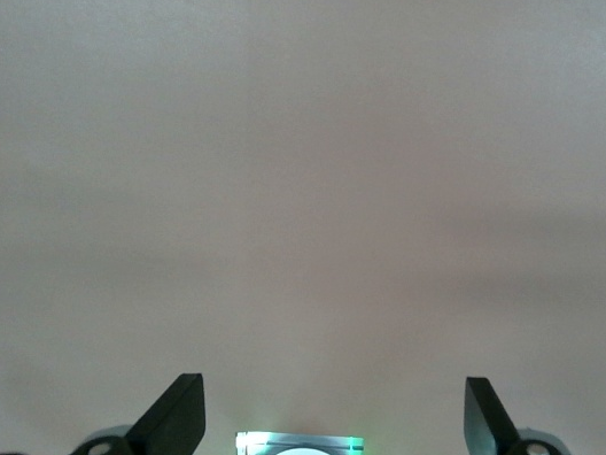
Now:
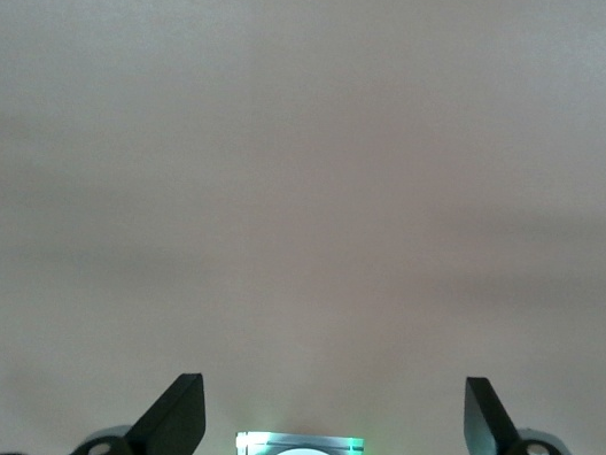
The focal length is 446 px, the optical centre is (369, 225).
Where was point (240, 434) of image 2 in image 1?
[240, 434]
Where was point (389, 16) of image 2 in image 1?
[385, 14]
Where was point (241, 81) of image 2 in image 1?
[237, 80]
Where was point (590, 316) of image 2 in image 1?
[589, 314]
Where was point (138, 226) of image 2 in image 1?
[135, 227]
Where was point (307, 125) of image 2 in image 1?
[303, 125]
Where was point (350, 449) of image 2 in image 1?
[350, 449]
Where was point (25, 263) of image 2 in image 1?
[23, 265]
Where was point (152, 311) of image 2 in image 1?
[150, 312]
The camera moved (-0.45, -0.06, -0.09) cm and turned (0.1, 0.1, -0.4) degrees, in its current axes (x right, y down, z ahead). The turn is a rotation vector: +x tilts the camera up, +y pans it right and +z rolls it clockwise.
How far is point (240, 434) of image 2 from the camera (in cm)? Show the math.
Same point in image 1: (240, 434)
Lens distortion: small
Without the rotation = (240, 434) rotated by (-0.1, -0.1, 0.4) degrees = (238, 434)
Parallax in x = 238 - 240 = -2 px, too small to triangulate
Depth ≈ 67.1 cm
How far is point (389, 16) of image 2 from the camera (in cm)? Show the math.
Same point in image 1: (385, 14)
Lens distortion: small
Without the rotation = (385, 14) rotated by (-0.1, -0.1, 0.4) degrees = (386, 15)
Parallax in x = 386 - 389 = -3 px, too small to triangulate
Depth ≈ 51.2 cm
